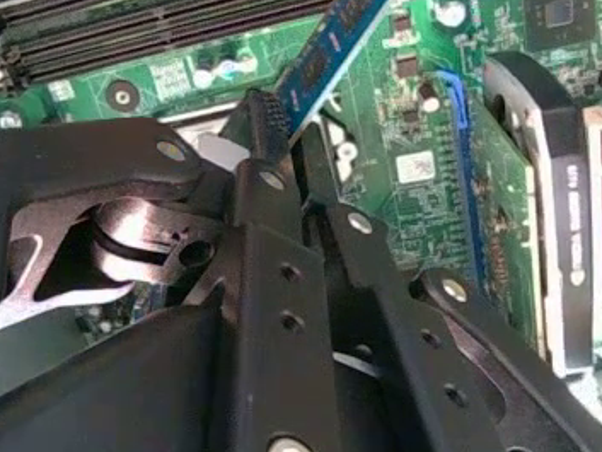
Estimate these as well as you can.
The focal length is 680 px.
| measured depth of the point at (292, 115) (centimetres) | 16.1 |
| 3D distance between the point at (285, 265) and the point at (411, 135) (centimetres) | 16.0 |
| the point at (411, 135) depth estimate (centimetres) | 24.7 |
| closer to camera (the point at (285, 265) vs the point at (138, 24)) | point at (285, 265) |
| measured distance the point at (282, 434) to the point at (123, 106) (centimetres) | 18.9 |
| shallower of the point at (123, 106) and the point at (282, 434) | point at (282, 434) |
| the point at (272, 447) depth value (centimetres) | 6.7 |
| real distance the point at (138, 24) to the point at (272, 447) (centimetres) | 18.0 |
